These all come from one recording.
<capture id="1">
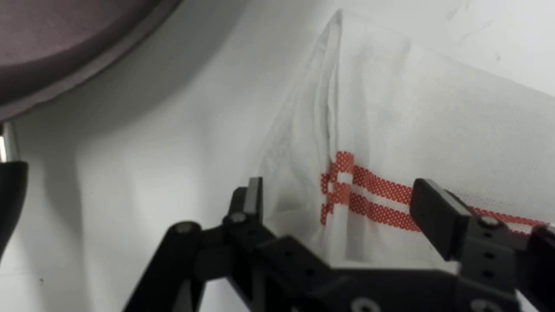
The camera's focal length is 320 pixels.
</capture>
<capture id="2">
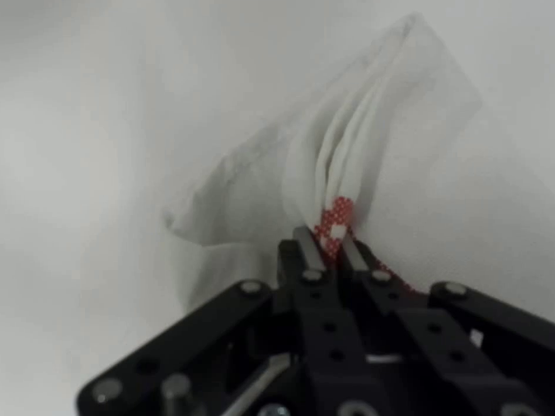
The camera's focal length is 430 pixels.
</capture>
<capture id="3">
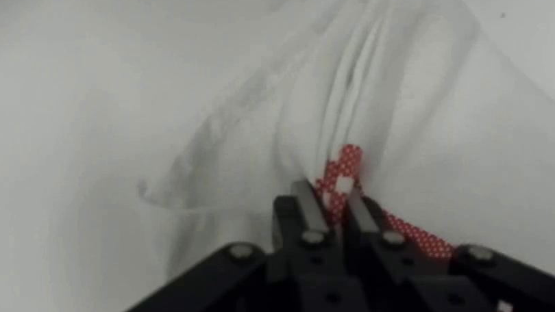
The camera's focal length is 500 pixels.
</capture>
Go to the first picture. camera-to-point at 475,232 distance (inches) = 4.5
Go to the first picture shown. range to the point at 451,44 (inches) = 7.6
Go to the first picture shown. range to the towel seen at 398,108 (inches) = 7.4
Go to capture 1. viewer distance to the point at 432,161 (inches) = 7.3
